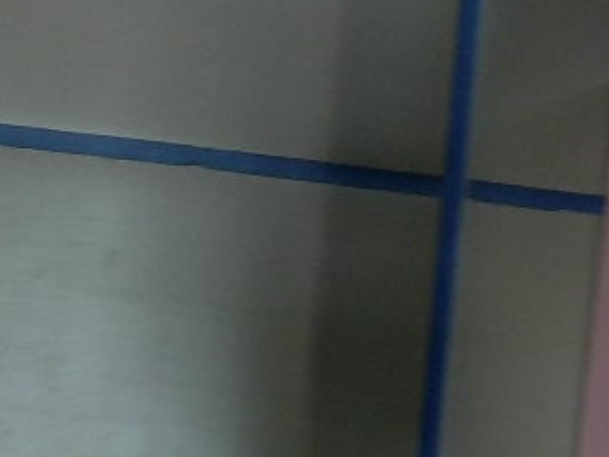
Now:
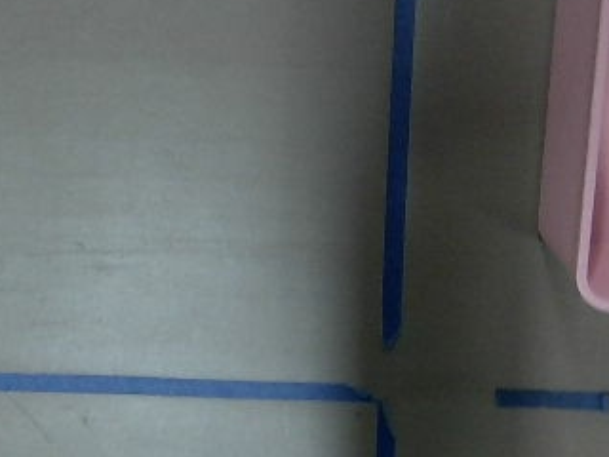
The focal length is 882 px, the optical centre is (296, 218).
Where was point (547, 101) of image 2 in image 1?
[584, 376]
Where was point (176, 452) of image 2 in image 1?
out of view
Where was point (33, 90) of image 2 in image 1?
[49, 327]
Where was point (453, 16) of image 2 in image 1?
[494, 283]
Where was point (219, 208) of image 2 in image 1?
out of view
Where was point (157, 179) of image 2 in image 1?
[172, 429]
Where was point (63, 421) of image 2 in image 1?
out of view
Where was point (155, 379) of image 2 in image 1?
out of view
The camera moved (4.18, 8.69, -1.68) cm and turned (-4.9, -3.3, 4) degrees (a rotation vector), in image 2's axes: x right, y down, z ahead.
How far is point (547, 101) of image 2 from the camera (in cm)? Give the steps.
Match in image 1: (584, 376)
Lens distortion: small
Corrected for the turn = (584, 376) rotated by (4.9, 3.3, -4) degrees = (646, 279)
Disparity in y = 279 − 101 = 178 px
Pixels from centre = 279 − 218 = 61 px
Depth = (focal length × move down − pixels from centre × move ahead) ÷ disparity = (882 × 8.69 − 61 × (-1.68)) ÷ 178 = (7664.58 − (-102.48)) ÷ 178 = 7767.06 ÷ 178 = 43.6 cm
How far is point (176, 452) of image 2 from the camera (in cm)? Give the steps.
Match in image 1: out of view, so can't triangulate
Depth by eye ≈ 46.9 cm
